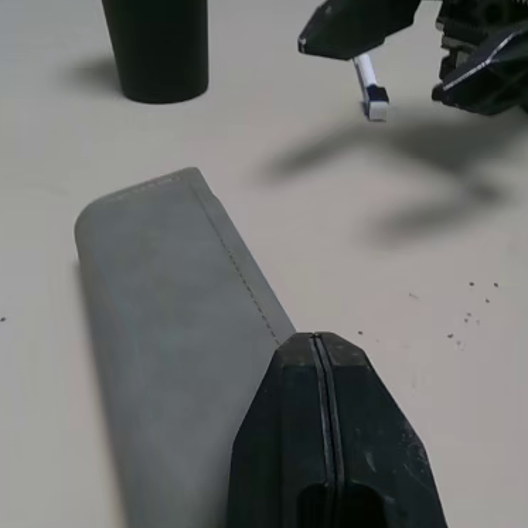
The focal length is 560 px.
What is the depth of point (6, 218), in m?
0.266
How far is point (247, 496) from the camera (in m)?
0.079
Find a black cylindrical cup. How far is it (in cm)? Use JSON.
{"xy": [155, 13], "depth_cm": 33.8}
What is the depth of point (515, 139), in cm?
33.3
